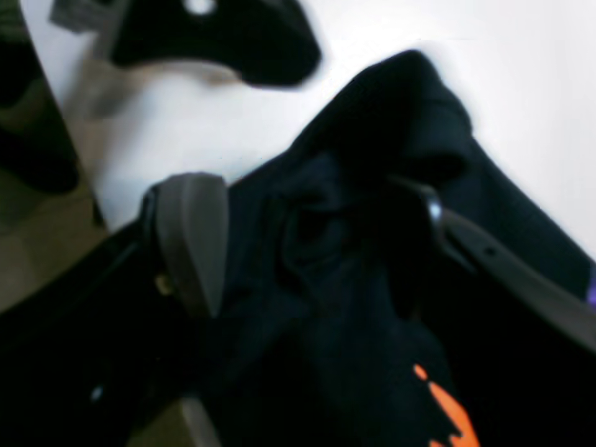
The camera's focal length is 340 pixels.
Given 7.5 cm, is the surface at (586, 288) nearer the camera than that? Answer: No
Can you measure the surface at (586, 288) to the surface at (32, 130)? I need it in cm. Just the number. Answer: 115.4
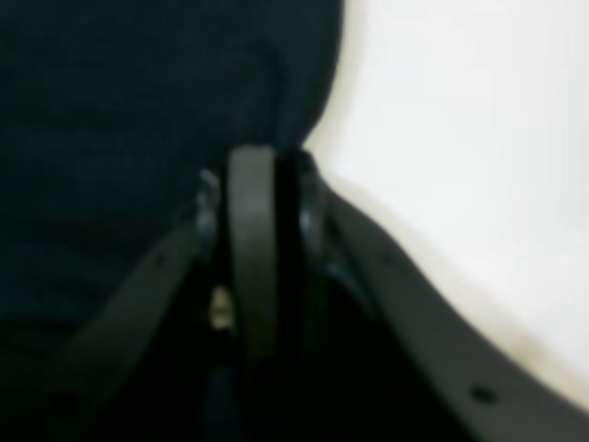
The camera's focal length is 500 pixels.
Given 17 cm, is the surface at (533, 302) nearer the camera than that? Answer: Yes
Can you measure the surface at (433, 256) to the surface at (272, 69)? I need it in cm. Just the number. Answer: 5.7
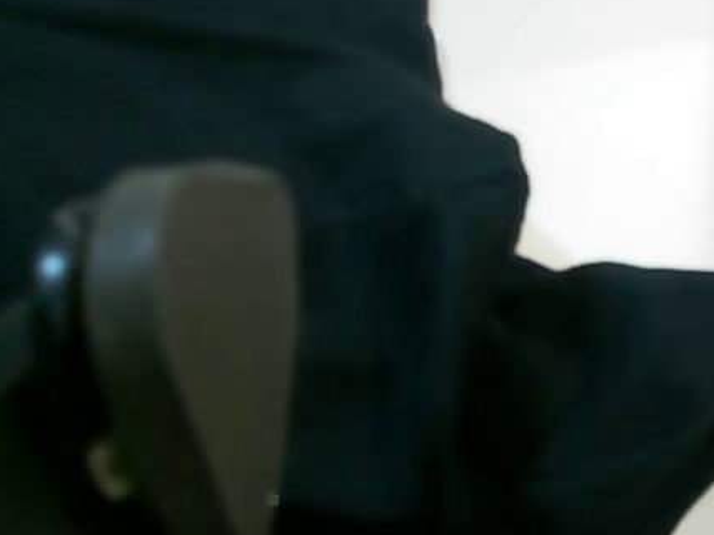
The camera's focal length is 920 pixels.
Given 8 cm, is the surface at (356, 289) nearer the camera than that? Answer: No
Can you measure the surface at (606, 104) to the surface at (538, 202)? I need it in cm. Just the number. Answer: 3.2
